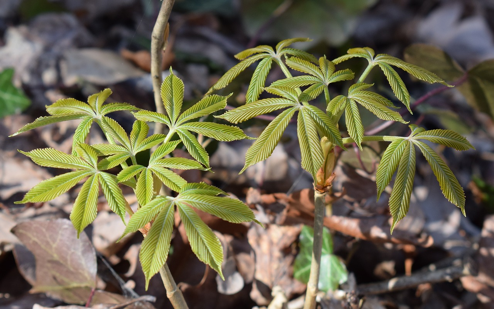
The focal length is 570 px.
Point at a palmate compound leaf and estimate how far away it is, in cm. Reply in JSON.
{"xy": [78, 113], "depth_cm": 36.0}
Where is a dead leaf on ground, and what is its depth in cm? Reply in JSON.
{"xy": [58, 259], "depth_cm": 48.8}
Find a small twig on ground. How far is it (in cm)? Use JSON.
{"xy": [419, 278], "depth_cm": 53.5}
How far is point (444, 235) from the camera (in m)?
0.63
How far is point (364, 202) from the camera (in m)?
0.58
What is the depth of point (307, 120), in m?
0.33
